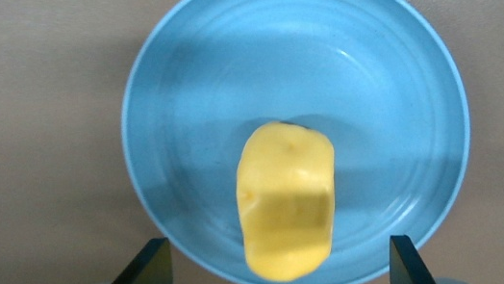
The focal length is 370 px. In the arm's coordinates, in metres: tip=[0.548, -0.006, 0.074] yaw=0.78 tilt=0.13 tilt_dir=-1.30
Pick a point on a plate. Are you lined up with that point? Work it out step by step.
Plate: pixel (306, 44)
Where the gripper would land: (287, 212)
Error right in the picture ≈ 0.009 m
Error up in the picture ≈ 0.082 m
Picture right, in the arm's axes = (cos(yaw), sin(yaw)) = (cos(0.78), sin(0.78)) = (0.711, 0.703)
Picture up, in the arm's axes = (-sin(yaw), cos(yaw)) = (-0.703, 0.711)
Move = error right × picture right + error up × picture up = 0.009 × (0.711, 0.703) + 0.082 × (-0.703, 0.711) = (-0.051, 0.065) m
Goal = tip + move = (0.548, -0.006) + (-0.051, 0.065) = (0.497, 0.059) m
Length of the move = √((-0.051)² + 0.065²) = 0.083 m
Lined up (within 0.02 m)? 0.083 ≥ 0.02, so no
